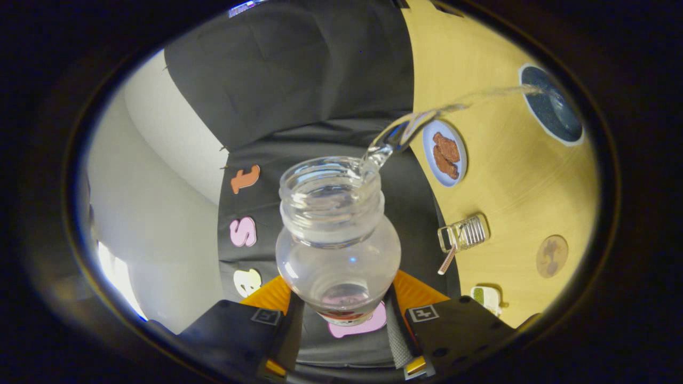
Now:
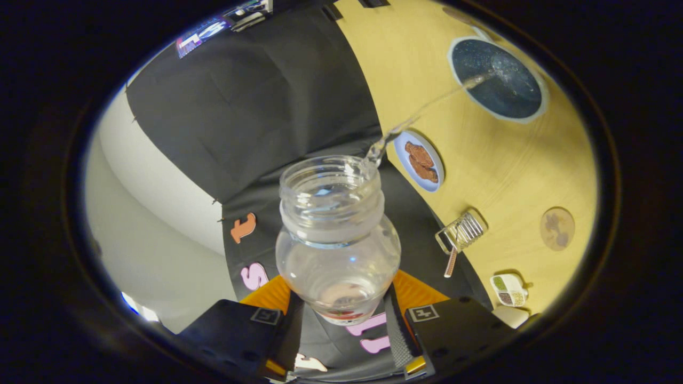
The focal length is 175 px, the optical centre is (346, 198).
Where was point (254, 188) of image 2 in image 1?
[266, 141]
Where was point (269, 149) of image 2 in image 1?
[292, 107]
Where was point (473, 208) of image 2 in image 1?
[482, 213]
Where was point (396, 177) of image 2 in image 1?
[413, 164]
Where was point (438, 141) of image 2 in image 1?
[471, 139]
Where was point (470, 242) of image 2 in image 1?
[470, 246]
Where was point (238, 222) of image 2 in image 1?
[241, 172]
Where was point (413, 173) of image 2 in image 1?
[433, 164]
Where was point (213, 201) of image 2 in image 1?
[221, 148]
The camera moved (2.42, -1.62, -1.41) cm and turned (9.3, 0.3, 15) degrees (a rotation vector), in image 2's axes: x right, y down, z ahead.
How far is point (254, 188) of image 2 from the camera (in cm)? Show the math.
Match in image 1: (266, 141)
Lens distortion: too large to triangulate
Depth by eye ≈ 120.9 cm
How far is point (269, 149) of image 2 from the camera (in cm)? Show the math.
Match in image 1: (292, 107)
Lens distortion: too large to triangulate
Depth by eye ≈ 103.9 cm
